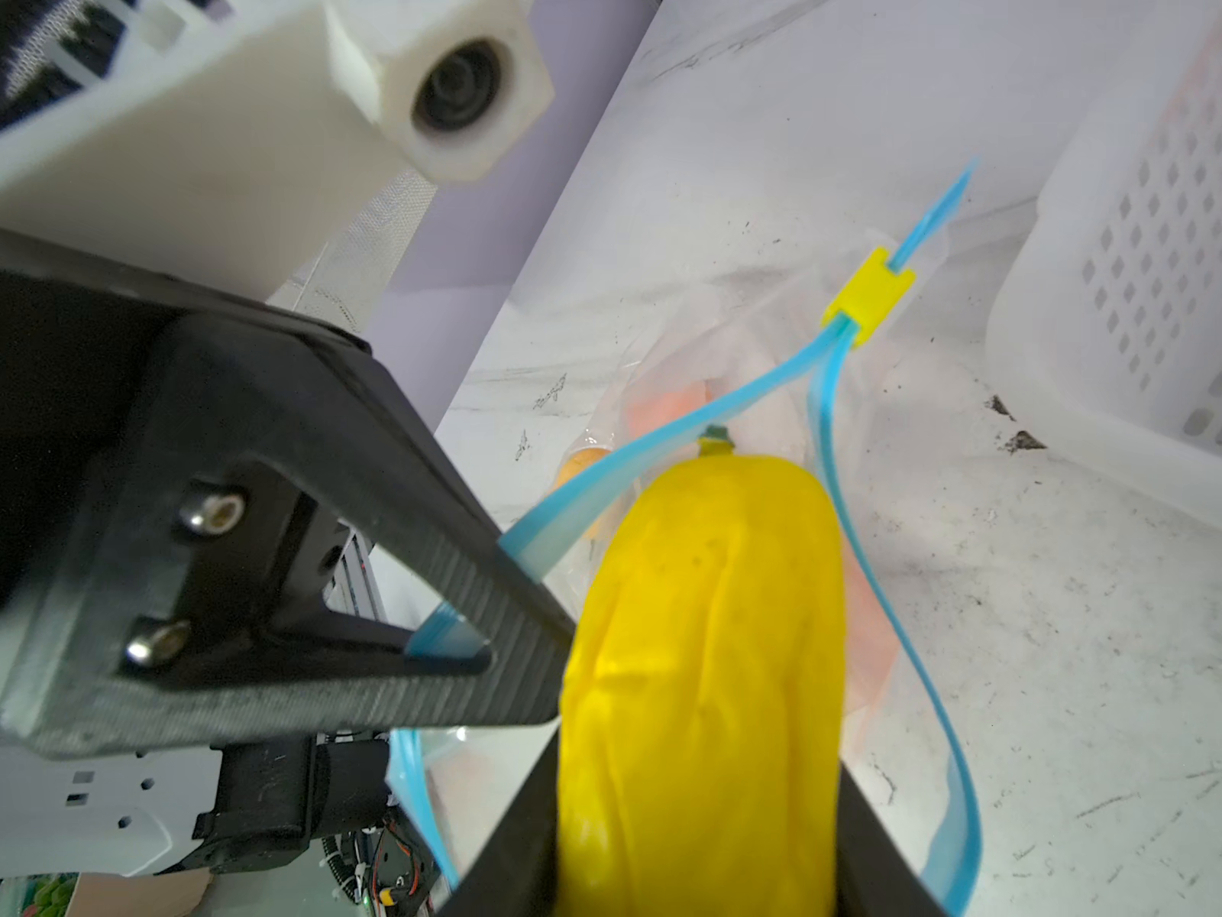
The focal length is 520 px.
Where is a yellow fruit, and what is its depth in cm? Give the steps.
Pixel: (703, 679)
Edges: (564, 683), (841, 691)
Size in pixels = √((841 − 564)² + (691 − 683)²) = 277 px
Physical size ≈ 3.8 cm
Depth = focal length × physical size ÷ size in pixels = 520 × 3.8 ÷ 277 = 7.1 cm
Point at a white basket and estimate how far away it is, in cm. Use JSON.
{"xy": [1207, 335], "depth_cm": 20.0}
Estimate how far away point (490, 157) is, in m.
0.107
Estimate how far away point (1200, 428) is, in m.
0.197
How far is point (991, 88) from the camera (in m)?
0.296
